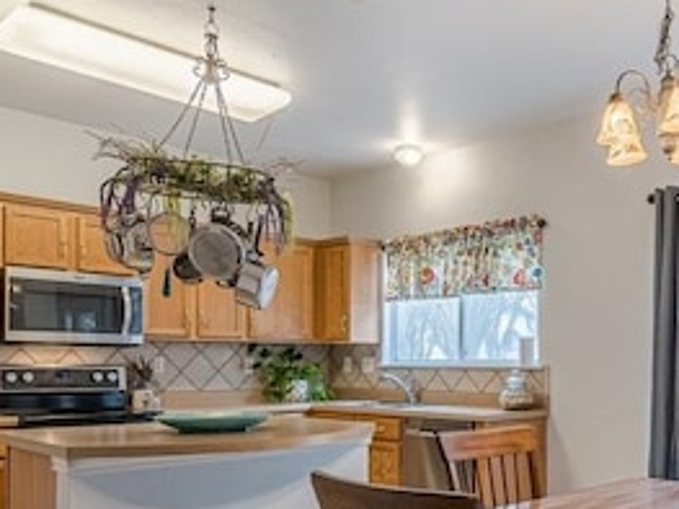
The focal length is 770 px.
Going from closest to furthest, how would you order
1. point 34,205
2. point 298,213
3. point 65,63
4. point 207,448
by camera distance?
1. point 207,448
2. point 65,63
3. point 34,205
4. point 298,213

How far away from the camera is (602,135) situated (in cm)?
221

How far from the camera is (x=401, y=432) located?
183 inches

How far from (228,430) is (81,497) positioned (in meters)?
0.56

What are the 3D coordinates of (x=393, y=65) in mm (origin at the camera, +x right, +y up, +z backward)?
(297, 902, -3941)

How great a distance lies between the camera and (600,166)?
4.29 meters

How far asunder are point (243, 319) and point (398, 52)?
2.45 meters

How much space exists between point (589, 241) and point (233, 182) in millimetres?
2324

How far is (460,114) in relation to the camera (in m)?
4.62

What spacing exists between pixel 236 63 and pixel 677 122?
2.51 meters

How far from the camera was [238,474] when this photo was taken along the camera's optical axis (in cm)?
300

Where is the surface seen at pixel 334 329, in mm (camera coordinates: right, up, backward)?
(-9, -568, -5734)

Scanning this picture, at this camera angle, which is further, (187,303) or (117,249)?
(187,303)

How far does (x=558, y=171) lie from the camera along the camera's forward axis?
454 centimetres

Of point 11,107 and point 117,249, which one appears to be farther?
point 11,107

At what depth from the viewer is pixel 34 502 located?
2.87m

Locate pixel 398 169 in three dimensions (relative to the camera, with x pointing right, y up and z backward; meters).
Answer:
(0.47, 0.60, -5.77)

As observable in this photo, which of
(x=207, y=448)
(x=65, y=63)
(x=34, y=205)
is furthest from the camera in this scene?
(x=34, y=205)

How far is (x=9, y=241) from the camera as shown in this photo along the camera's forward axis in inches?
185

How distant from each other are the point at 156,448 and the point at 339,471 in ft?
2.93

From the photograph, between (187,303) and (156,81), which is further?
(187,303)

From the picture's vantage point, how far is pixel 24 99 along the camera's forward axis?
15.8 feet

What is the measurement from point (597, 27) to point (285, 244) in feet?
5.50
